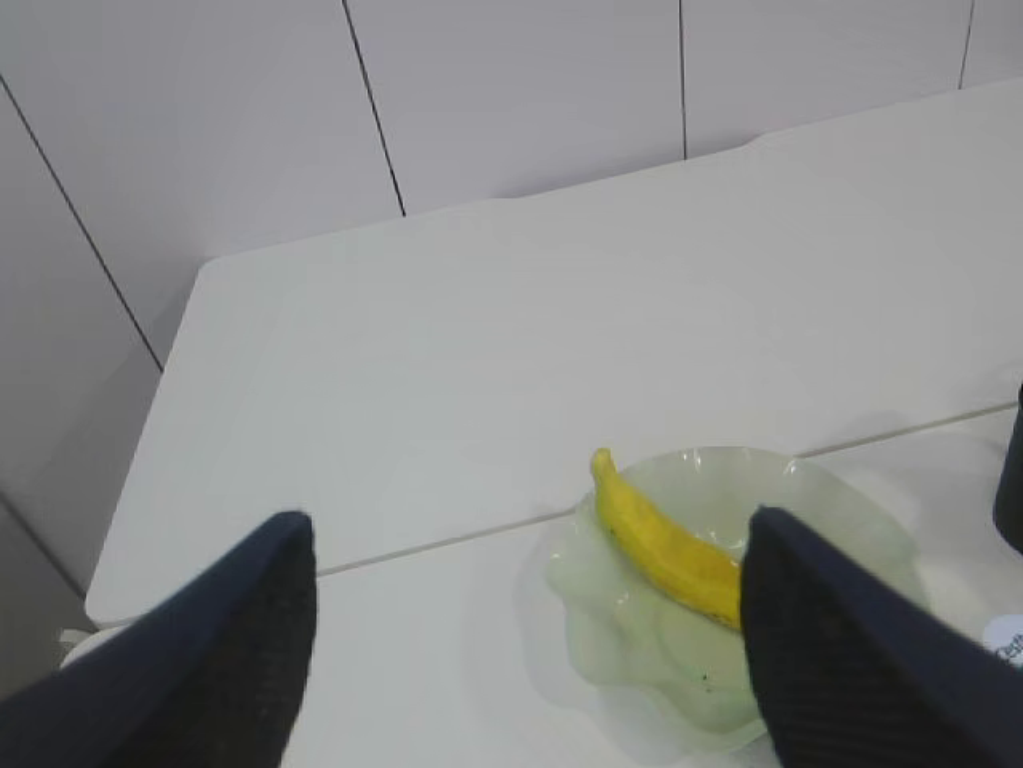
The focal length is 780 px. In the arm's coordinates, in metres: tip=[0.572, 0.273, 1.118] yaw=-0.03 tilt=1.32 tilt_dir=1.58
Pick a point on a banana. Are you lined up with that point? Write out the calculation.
Banana: at (683, 567)
Where the gripper would land if lowered vertically: below the picture
Error right in the picture: about 0.064 m
Error up in the picture: about 0.256 m
Picture right, in the arm's axes = (cos(yaw), sin(yaw)) = (cos(-0.03), sin(-0.03)) = (1.000, -0.030)
Picture up, in the arm's axes = (-sin(yaw), cos(yaw)) = (0.030, 1.000)
Move = error right * picture right + error up * picture up = 0.064 * (1.000, -0.030) + 0.256 * (0.030, 1.000) = (0.072, 0.254) m
Target = tip + move = (0.572, 0.273) + (0.072, 0.254) = (0.644, 0.527) m
Distance to move = sqrt(0.072^2 + 0.254^2) = 0.264 m
Lined up (within 0.02 m)? 0.264 >= 0.02, so no
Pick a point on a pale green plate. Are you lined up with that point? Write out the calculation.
Pale green plate: at (633, 636)
Where the gripper would land if lowered vertically: below the picture
Error right in the picture: about 0.028 m
Error up in the picture: about 0.228 m
Picture right, in the arm's axes = (cos(yaw), sin(yaw)) = (cos(-0.03), sin(-0.03)) = (1.000, -0.030)
Picture up, in the arm's axes = (-sin(yaw), cos(yaw)) = (0.030, 1.000)
Move = error right * picture right + error up * picture up = 0.028 * (1.000, -0.030) + 0.228 * (0.030, 1.000) = (0.035, 0.227) m
Target = tip + move = (0.572, 0.273) + (0.035, 0.227) = (0.607, 0.500) m
Distance to move = sqrt(0.035^2 + 0.227^2) = 0.230 m
Lined up (within 0.02 m)? 0.230 >= 0.02, so no
